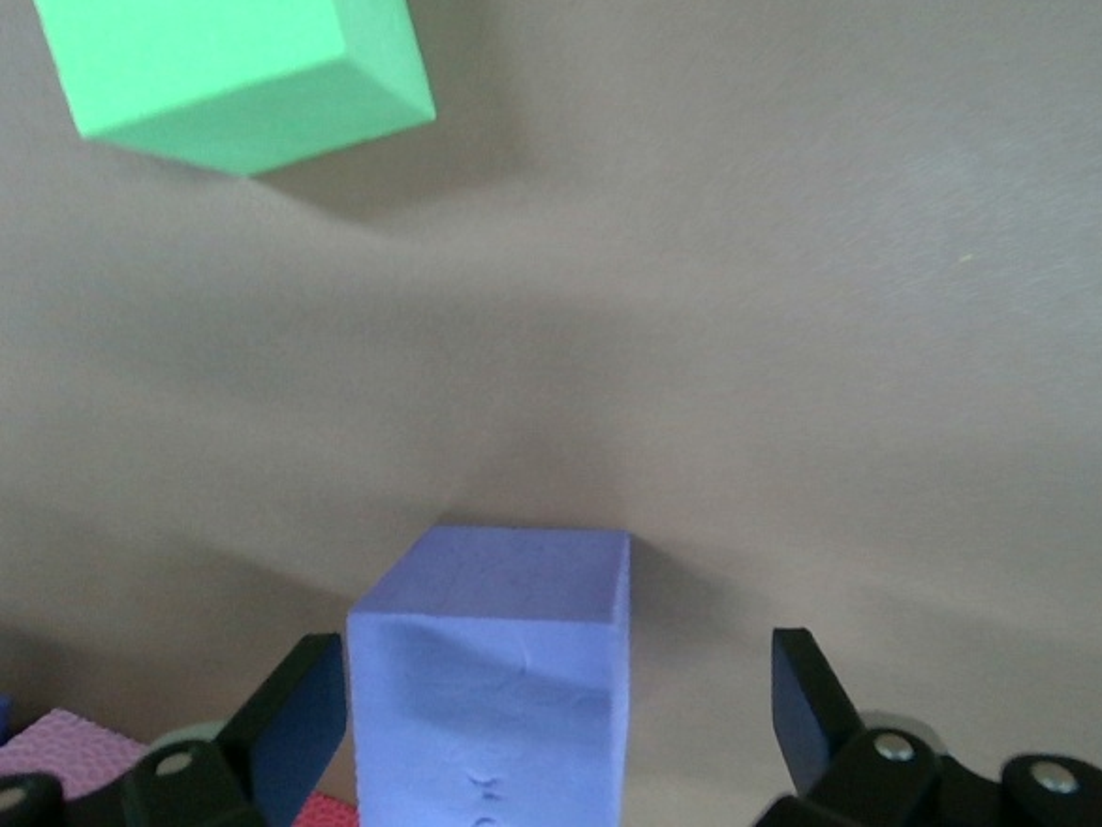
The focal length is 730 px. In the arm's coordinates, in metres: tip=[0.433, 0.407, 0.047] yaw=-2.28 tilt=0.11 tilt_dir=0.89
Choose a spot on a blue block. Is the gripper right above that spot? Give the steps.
Blue block: at (491, 643)
Going straight down, the gripper lands at: (558, 643)
Gap right in the picture ≈ -0.014 m
Gap up in the picture ≈ 0.002 m
Picture right, in the arm's axes = (cos(yaw), sin(yaw)) = (cos(-2.28), sin(-2.28)) = (-0.651, -0.759)
Picture up, in the arm's axes = (-sin(yaw), cos(yaw)) = (0.759, -0.651)
Move = gap right × picture right + gap up × picture up = -0.014 × (-0.651, -0.759) + 0.002 × (0.759, -0.651) = (0.011, 0.009) m
Goal = tip + move = (0.433, 0.407) + (0.011, 0.009) = (0.444, 0.416) m
Length of the move = √(0.011² + 0.009²) = 0.014 m
Lined up (within 0.02 m)? 0.014 < 0.02, so yes
